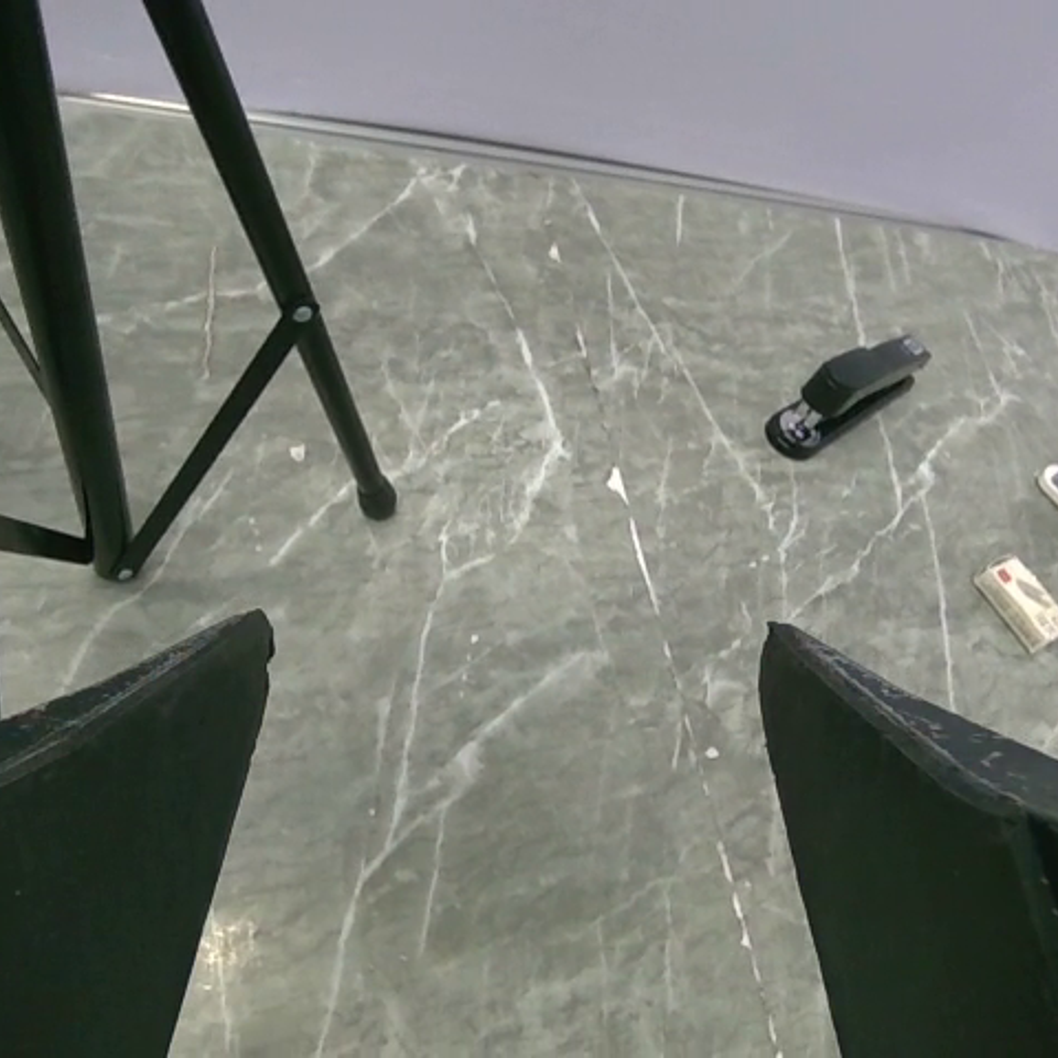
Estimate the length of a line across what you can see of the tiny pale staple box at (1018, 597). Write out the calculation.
Physical size ≈ 5.5 cm
Endpoints: (992, 564), (1053, 640)
Apparent size = √((1053 - 992)² + (640 - 564)²) = 97 px
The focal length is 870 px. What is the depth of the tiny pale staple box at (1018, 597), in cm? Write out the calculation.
Depth = focal length · physical size / apparent size = 870 · 5.5 / 97 = 49.3 cm
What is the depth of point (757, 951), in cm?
37.3
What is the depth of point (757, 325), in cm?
62.0
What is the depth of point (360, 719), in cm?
38.0
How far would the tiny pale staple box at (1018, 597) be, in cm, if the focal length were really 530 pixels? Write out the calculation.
Depth = focal length · physical size / apparent size = 530 · 5.5 / 97 = 30.1 cm
